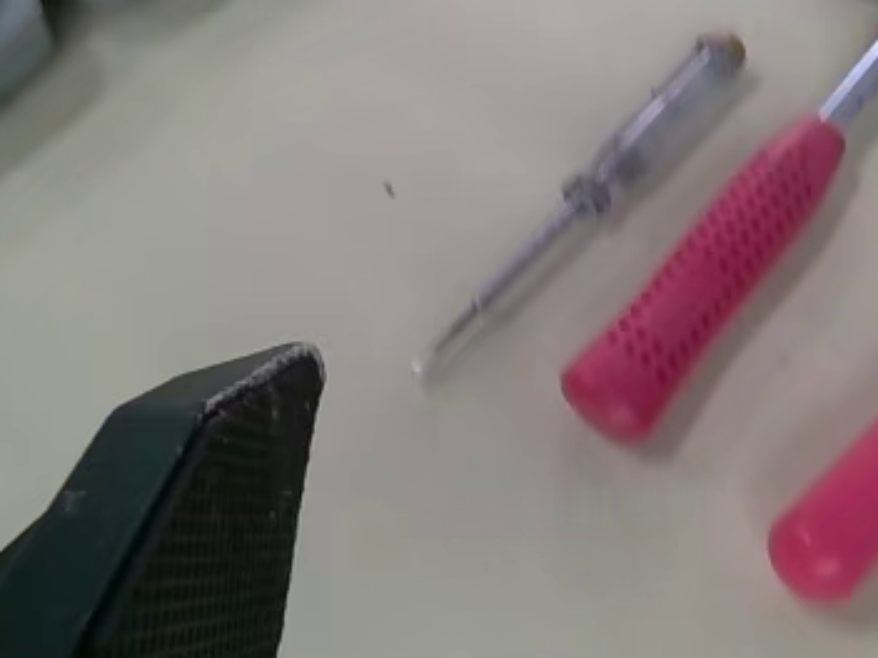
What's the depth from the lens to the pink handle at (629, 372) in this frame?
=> 8.4 in or so.
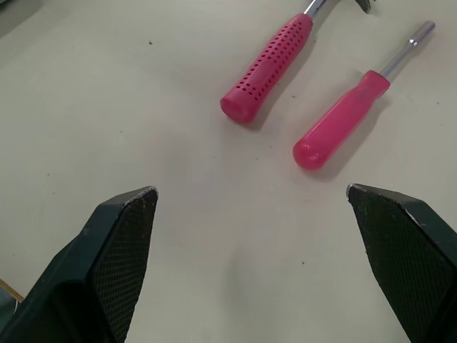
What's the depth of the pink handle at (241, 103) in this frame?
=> 6.6 in or so.
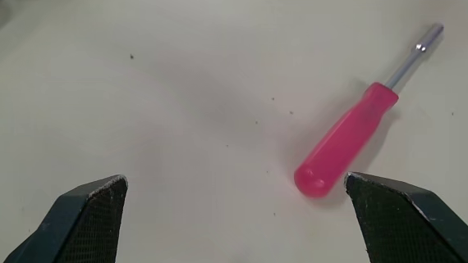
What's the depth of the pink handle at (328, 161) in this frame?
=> 6.4 in or so.
